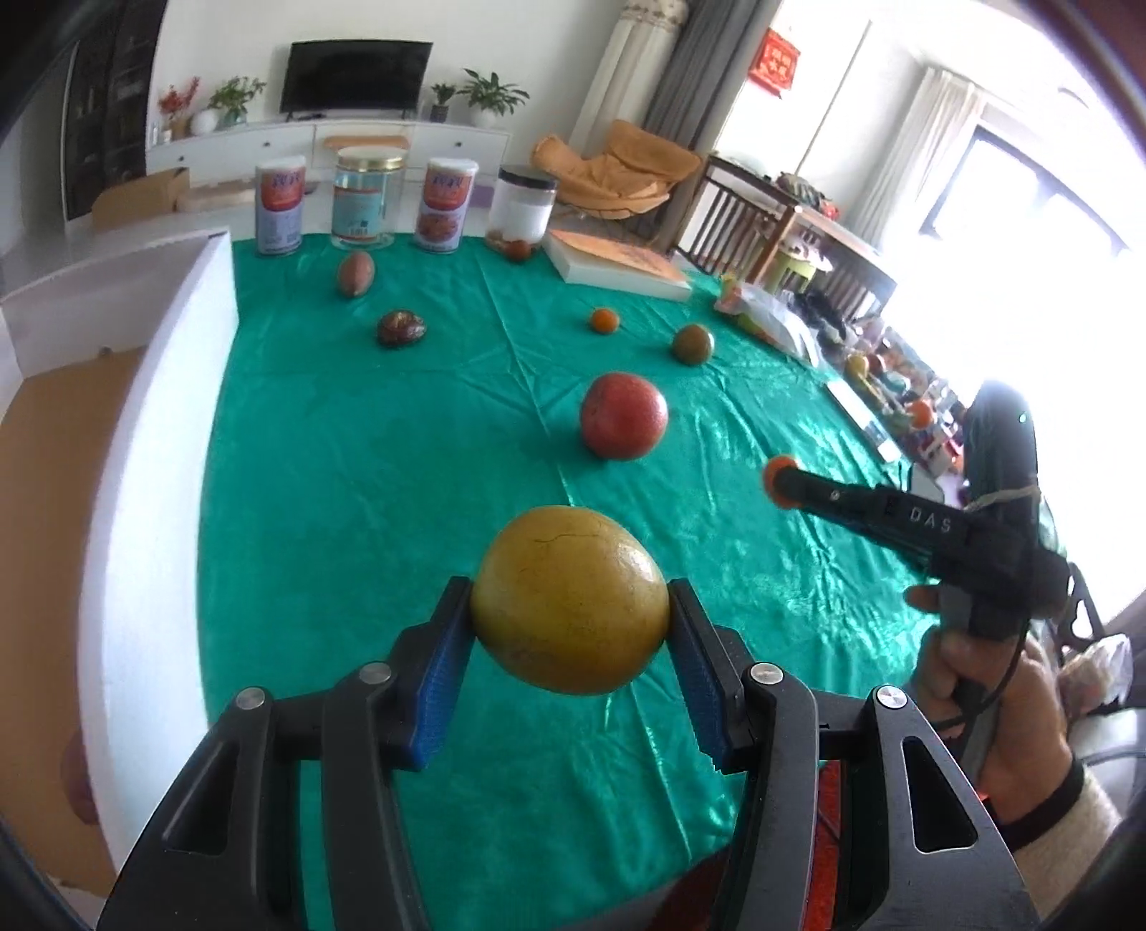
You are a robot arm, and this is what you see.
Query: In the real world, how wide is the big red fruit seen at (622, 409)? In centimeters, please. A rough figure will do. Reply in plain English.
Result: The span of the big red fruit seen at (622, 409) from edge to edge is 7 cm.
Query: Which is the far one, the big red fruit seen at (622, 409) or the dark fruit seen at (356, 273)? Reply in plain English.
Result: Of the two, the big red fruit seen at (622, 409) and the dark fruit seen at (356, 273), the farther is the dark fruit.
